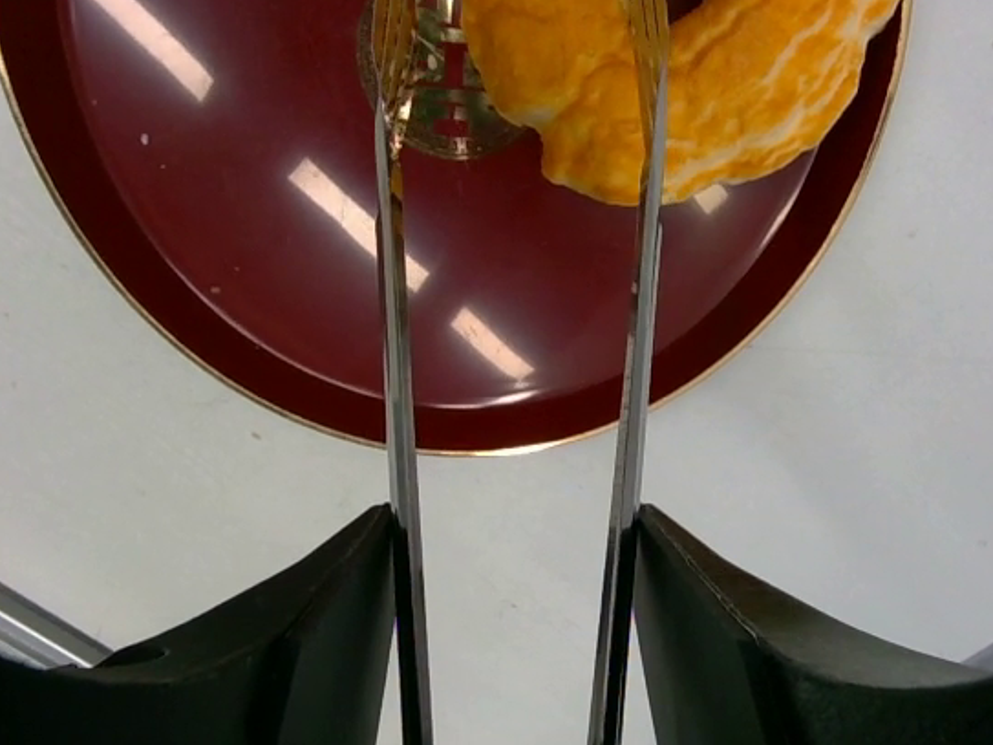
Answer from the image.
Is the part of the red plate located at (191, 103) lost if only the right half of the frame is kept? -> yes
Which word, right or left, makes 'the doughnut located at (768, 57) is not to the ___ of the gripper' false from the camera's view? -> right
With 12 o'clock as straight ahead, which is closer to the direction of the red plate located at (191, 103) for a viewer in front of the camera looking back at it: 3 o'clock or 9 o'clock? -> 3 o'clock
